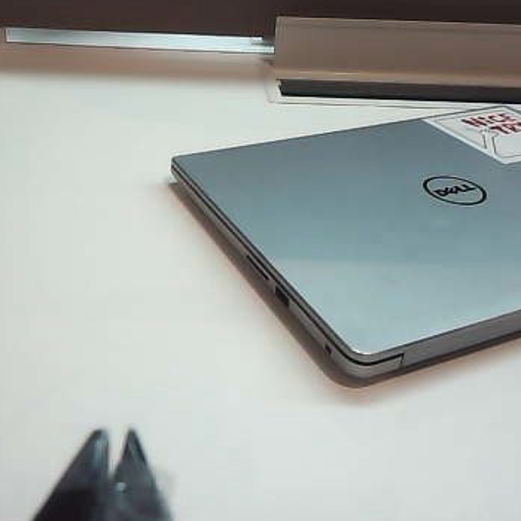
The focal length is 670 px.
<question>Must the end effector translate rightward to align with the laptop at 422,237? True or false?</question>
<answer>True</answer>
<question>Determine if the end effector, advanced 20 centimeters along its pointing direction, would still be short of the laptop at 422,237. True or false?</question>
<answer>True</answer>
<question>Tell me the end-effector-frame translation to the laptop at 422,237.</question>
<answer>15.3 centimeters right, 14.7 centimeters down and 28.2 centimeters forward</answer>
